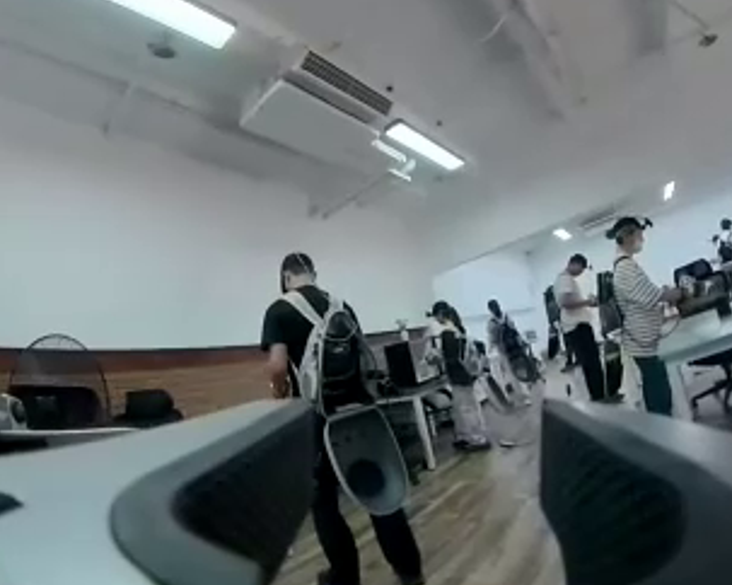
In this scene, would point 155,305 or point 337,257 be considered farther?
point 337,257

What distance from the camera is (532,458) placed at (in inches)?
109.82

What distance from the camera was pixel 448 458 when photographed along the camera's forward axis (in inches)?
135.66

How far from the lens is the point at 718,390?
204.0cm

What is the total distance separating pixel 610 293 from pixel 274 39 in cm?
289.3

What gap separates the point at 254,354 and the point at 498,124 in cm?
361.0

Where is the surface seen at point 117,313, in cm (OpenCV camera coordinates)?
(-177.8, 19.9, 243.2)

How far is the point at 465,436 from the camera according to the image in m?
3.62

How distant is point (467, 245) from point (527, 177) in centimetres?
121.3

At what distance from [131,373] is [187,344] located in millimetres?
482

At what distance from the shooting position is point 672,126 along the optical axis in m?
2.93

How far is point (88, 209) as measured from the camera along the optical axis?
2.39 m

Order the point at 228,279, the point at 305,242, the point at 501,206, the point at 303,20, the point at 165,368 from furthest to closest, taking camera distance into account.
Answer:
the point at 501,206
the point at 305,242
the point at 228,279
the point at 165,368
the point at 303,20

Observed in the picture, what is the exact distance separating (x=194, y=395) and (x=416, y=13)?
3.35m

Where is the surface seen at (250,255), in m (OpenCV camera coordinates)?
(-1.075, -0.325, 3.329)

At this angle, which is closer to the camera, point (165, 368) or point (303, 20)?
point (303, 20)

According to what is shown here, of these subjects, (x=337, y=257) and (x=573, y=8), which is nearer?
(x=573, y=8)

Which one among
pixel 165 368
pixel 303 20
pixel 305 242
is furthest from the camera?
pixel 305 242

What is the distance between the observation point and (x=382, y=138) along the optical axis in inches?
111.79

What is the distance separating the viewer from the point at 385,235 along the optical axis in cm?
473.3

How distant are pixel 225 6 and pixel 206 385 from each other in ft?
8.97

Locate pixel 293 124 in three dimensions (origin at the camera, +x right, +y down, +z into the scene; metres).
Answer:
(-0.543, -1.172, 2.400)

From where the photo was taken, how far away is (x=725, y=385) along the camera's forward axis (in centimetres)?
195.5
